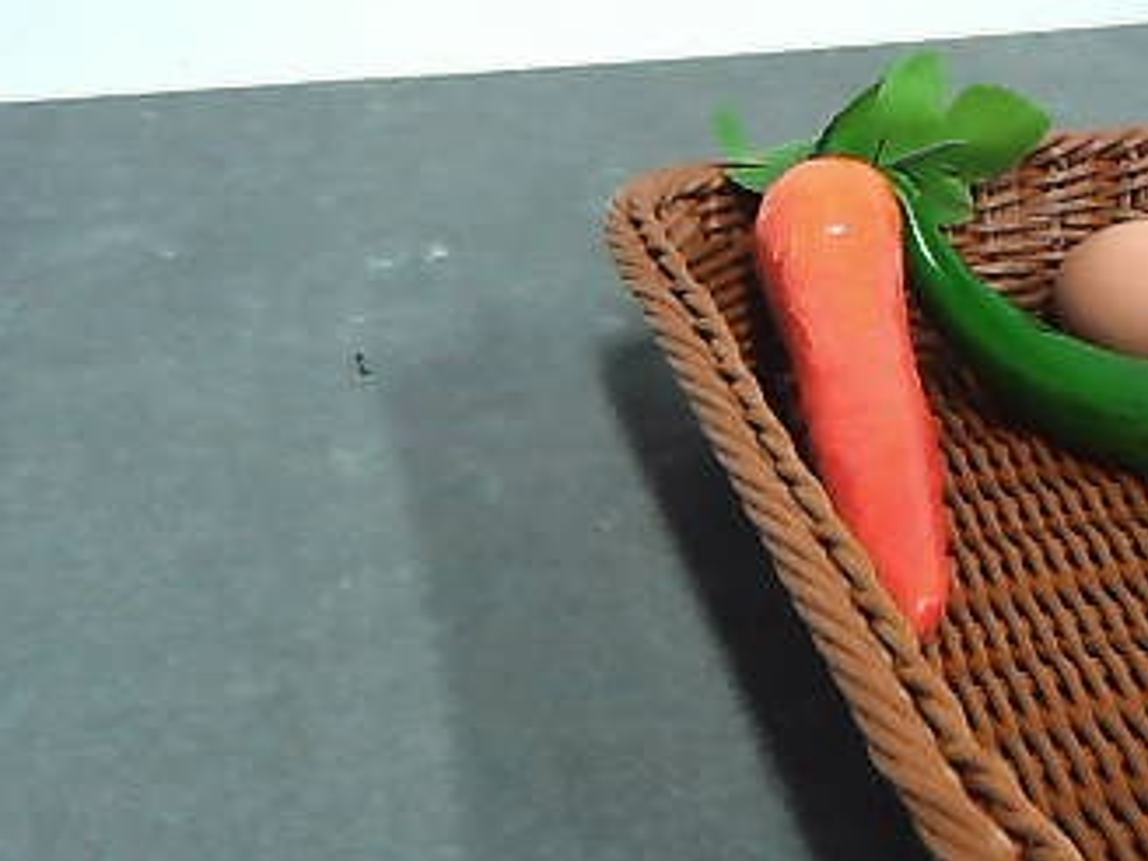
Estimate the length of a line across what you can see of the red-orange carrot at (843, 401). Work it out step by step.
True span ≈ 2.9 cm
Opposite edges: (799, 409), (923, 388)
Apparent span = √((923 − 799)² + (409 − 388)²) = 126 px
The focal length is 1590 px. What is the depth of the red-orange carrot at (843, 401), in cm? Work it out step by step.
Depth = focal length × true span / apparent span = 1590 × 2.9 / 126 = 36.6 cm
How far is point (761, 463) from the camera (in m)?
0.302
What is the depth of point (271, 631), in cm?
36.9
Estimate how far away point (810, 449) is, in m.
0.362
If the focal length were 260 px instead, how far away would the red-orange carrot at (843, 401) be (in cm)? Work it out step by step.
Depth = focal length × true span / apparent span = 260 × 2.9 / 126 = 6.0 cm
